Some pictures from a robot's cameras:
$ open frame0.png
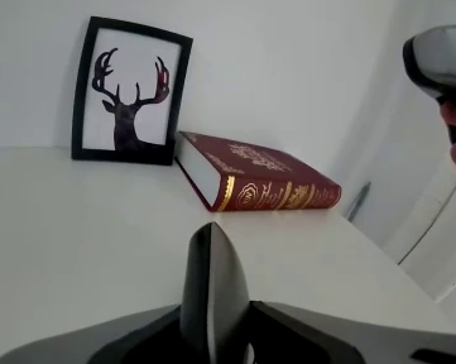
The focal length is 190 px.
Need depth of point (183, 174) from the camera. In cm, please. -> 29 cm
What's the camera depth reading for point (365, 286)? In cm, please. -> 18 cm
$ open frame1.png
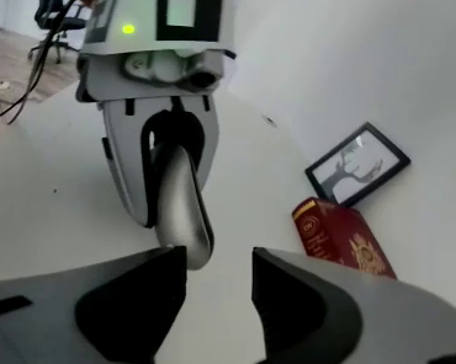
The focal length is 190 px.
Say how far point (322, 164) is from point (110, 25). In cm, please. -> 49 cm
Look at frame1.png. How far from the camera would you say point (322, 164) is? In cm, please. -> 44 cm
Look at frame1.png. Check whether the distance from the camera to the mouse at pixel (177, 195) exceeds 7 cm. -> Yes
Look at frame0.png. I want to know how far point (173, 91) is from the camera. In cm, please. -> 27 cm
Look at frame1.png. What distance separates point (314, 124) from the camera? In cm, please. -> 55 cm
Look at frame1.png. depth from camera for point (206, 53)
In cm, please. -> 11 cm
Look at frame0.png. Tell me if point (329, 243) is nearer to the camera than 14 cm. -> No
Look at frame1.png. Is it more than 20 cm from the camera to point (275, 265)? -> No
